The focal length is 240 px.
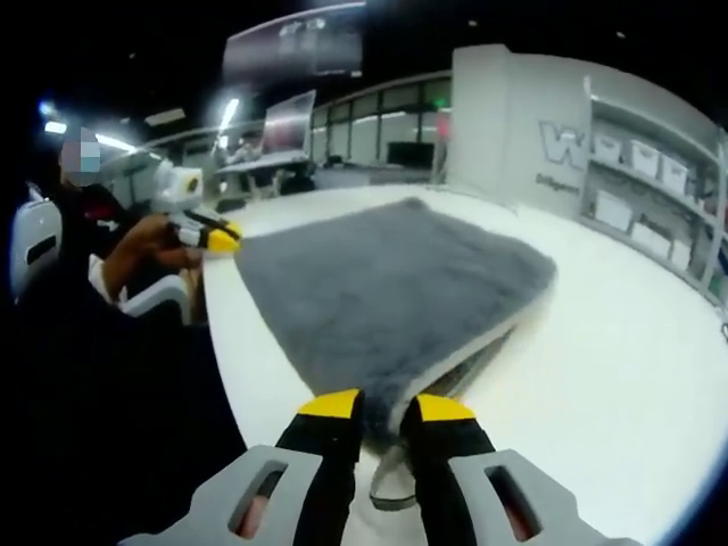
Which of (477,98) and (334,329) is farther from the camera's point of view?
(477,98)

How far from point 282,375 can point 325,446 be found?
86mm

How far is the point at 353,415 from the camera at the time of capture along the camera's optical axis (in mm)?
83

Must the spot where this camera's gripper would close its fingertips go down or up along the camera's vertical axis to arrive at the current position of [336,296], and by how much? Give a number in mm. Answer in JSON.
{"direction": "up", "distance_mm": 44}

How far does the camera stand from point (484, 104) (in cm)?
200.1

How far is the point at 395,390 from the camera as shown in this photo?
10.8cm

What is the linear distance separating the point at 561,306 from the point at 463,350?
0.174 meters

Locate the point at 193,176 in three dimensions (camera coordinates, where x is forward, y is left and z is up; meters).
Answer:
(0.252, 0.272, 0.156)

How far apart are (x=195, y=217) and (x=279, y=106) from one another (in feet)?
2.520

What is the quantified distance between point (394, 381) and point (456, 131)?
3.065 metres

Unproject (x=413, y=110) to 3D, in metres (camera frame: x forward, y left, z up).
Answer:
(3.369, -0.597, 2.968)

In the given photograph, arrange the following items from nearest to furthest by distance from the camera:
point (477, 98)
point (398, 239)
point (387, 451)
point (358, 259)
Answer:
1. point (387, 451)
2. point (358, 259)
3. point (398, 239)
4. point (477, 98)

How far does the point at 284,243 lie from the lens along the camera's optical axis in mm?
311

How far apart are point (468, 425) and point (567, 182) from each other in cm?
284.1

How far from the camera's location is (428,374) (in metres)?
0.118

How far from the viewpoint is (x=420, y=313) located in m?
0.181

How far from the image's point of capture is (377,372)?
0.432 feet

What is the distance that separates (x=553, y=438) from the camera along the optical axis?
0.300 feet

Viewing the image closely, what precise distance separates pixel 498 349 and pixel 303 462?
158 millimetres

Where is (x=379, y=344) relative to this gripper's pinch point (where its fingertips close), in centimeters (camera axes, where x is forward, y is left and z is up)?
(2.6, 1.1, 1.6)

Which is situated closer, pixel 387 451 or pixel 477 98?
pixel 387 451

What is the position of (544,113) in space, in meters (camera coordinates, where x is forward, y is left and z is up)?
(1.656, -1.795, 1.843)

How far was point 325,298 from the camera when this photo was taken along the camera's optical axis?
8.04 inches

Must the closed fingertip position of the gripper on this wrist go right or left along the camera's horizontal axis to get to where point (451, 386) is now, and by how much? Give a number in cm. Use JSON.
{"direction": "right", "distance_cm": 3.3}

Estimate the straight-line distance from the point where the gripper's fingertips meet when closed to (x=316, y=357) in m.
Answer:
0.056

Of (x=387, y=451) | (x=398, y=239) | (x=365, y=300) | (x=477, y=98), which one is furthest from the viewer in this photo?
(x=477, y=98)

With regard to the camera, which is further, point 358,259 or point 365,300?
point 358,259
